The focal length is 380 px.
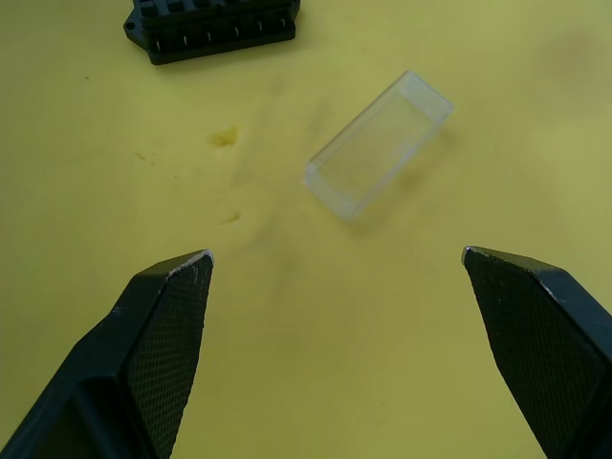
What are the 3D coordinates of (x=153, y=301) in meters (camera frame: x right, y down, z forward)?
(-0.026, 0.013, 0.066)

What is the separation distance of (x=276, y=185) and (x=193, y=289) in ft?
0.381

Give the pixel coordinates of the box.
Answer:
[379, 142]

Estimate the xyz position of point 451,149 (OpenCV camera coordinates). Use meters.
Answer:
(0.084, -0.045, 0.212)

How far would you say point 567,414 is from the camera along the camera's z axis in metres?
0.064

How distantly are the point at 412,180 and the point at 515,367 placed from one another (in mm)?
137

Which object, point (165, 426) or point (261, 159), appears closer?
point (165, 426)

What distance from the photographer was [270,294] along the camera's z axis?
17.5 centimetres

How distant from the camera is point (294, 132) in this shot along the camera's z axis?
20.8cm

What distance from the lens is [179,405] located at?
0.076m

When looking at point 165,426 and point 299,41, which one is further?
point 299,41

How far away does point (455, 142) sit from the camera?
0.703 feet

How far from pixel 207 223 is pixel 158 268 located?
109 mm

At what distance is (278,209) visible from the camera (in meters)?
0.193

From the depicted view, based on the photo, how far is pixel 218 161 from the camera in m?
0.200

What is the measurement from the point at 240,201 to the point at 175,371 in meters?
0.128

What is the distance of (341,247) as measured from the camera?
18.8cm

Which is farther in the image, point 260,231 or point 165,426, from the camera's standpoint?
point 260,231
